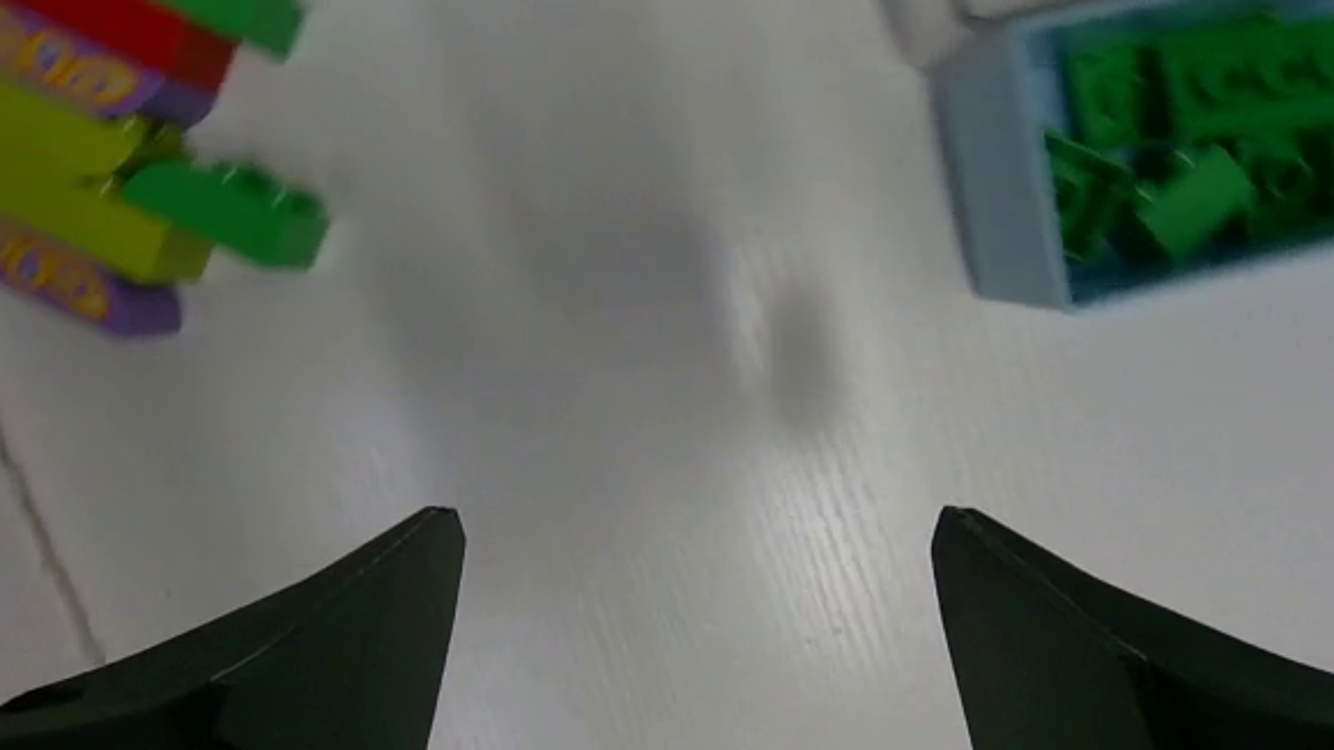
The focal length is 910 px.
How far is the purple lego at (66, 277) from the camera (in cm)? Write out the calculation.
Real span ~ 1.8 cm
Edge pixels: (54, 307), (77, 252)
Span in the image = sqrt((77 - 54)**2 + (307 - 252)**2) = 60 px
Depth = focal length * real span / span in the image = 910 * 1.8 / 60 = 27.3 cm
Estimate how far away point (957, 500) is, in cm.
31.1
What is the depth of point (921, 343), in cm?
30.4
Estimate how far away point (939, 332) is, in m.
0.303
